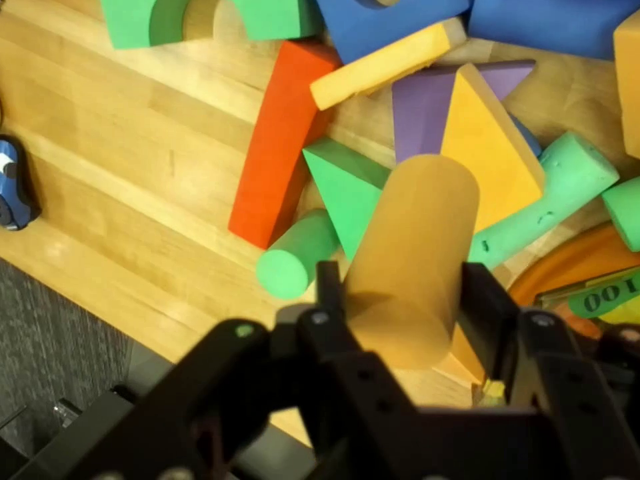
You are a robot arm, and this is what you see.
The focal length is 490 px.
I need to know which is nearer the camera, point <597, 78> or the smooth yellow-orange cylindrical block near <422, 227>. smooth yellow-orange cylindrical block near <422, 227>
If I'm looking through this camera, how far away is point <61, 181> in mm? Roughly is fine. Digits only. 490
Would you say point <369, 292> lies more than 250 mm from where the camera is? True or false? false
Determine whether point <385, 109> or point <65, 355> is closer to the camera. point <385, 109>
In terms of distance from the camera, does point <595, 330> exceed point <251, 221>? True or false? false
